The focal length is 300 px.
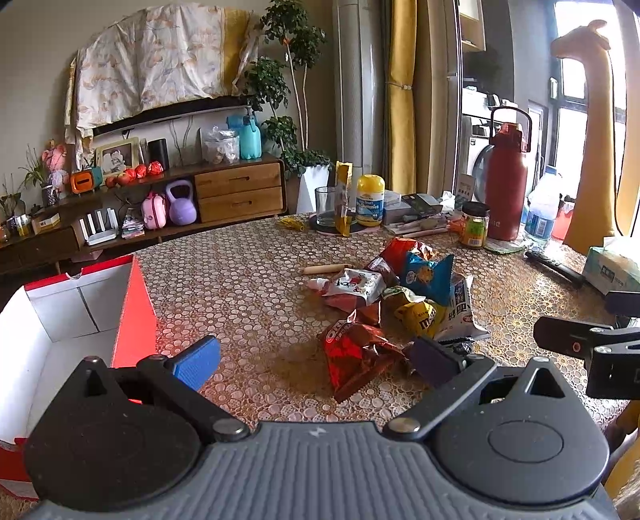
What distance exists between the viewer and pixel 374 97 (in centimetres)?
153.8

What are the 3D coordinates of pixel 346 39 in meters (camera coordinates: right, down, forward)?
(0.166, -1.327, 1.377)

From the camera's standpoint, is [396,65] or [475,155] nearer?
[396,65]

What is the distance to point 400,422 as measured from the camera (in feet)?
0.200

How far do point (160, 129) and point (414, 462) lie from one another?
6.799 feet

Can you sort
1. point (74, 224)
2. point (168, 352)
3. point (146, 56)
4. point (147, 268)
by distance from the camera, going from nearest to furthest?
point (168, 352), point (147, 268), point (146, 56), point (74, 224)

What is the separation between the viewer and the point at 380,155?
1.713 m

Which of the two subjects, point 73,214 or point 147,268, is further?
point 73,214

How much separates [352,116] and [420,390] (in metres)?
1.676

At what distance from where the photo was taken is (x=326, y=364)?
1.049 feet

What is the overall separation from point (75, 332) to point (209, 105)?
167.1 centimetres

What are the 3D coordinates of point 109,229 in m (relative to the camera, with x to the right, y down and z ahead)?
(-1.346, -0.237, 1.583)

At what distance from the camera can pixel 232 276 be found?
0.493m

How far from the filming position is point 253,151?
1.649 m

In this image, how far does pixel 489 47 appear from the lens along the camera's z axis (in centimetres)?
160.2

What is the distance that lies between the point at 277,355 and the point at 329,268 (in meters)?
0.198

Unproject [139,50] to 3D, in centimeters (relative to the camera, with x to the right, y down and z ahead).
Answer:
(-106.6, -128.5, 119.3)

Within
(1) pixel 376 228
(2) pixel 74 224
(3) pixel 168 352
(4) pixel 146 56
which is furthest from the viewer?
(2) pixel 74 224

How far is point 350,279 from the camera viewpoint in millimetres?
421

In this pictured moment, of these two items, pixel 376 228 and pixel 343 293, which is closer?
pixel 343 293

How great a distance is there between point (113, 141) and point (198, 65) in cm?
74.1

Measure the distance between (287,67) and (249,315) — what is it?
5.538 ft

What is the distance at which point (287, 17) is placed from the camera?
4.036 feet
